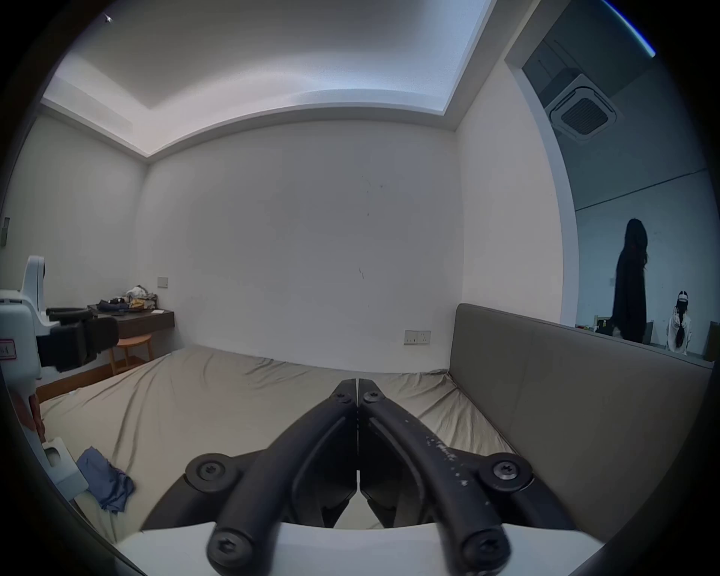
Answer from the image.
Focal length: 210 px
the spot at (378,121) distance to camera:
1.314 m
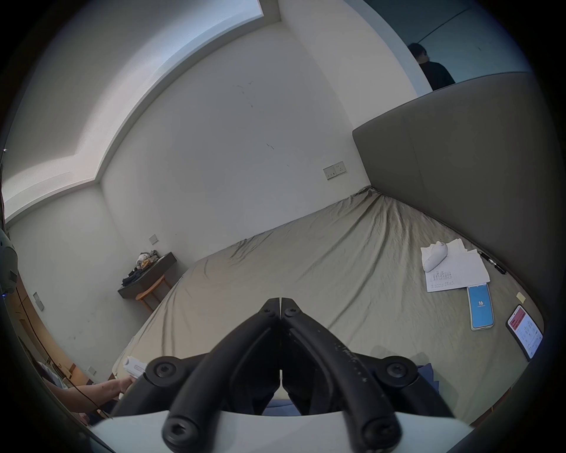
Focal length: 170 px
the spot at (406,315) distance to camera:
0.321 m
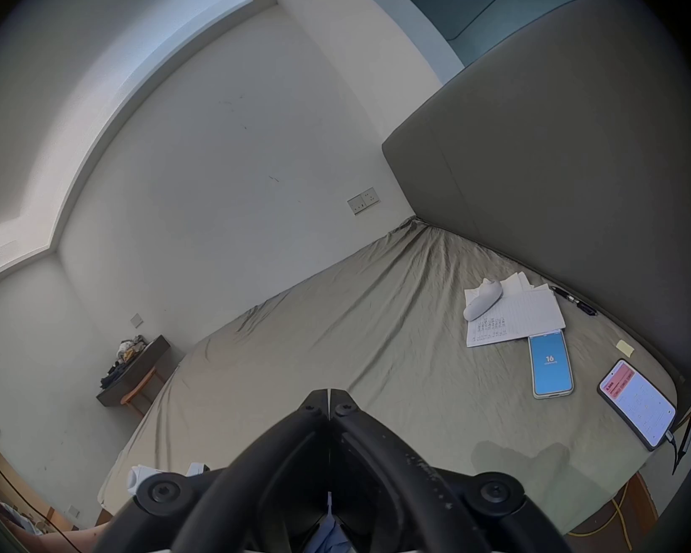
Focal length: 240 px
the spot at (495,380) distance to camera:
0.344 m
